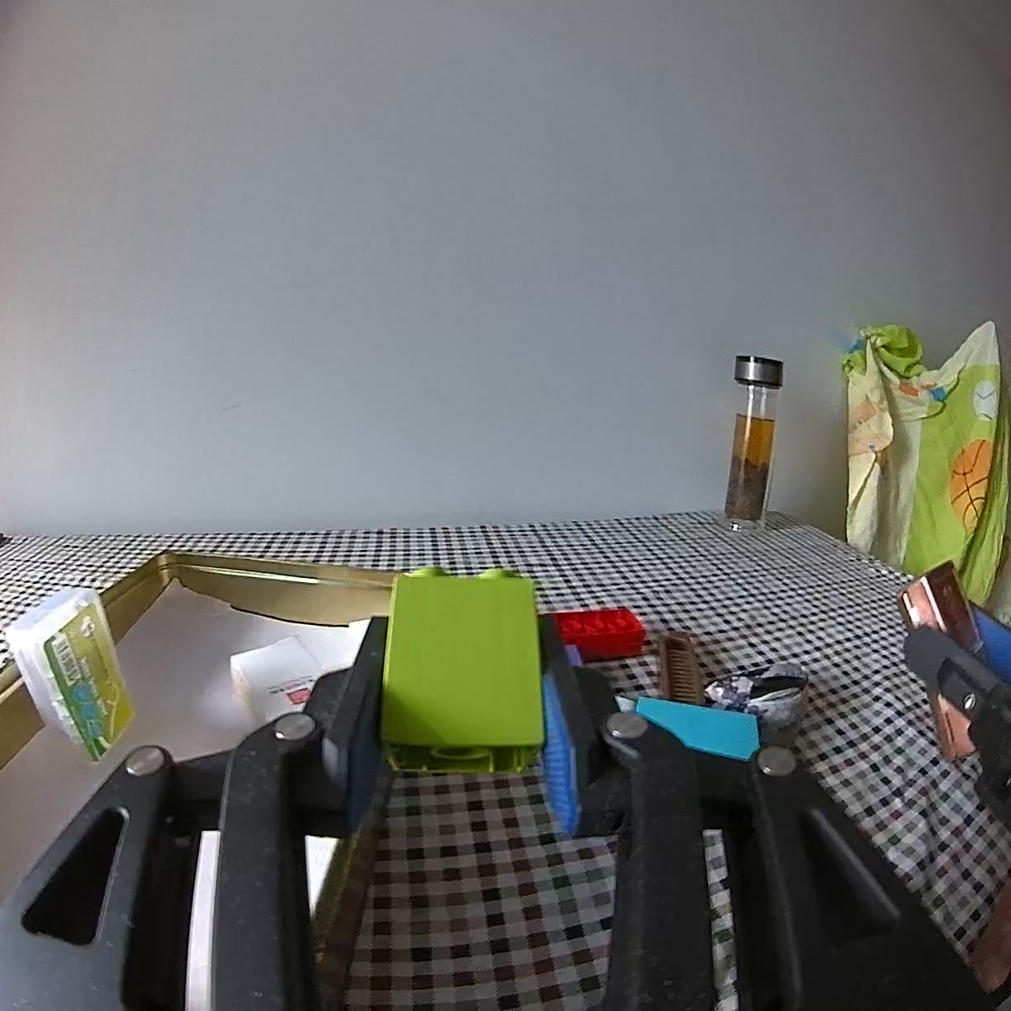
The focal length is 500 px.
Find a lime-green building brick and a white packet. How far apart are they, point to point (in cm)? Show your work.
Lime-green building brick: at (463, 666), depth ≈ 9.5 cm
White packet: at (278, 674), depth ≈ 23.1 cm
Offset across the image ≈ 10.7 cm
Depth offset = 23.1 − 9.5 = 13.6 cm
Total distance = √(offset across the image² + depth offset²) = √(10.7² + 13.6²) = 17.3 cm
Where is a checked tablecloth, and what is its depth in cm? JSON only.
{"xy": [764, 592], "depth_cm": 39.5}
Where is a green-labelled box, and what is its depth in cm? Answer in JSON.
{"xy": [72, 682], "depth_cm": 16.3}
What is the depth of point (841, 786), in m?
0.170
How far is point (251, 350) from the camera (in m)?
0.477
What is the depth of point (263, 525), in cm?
52.9
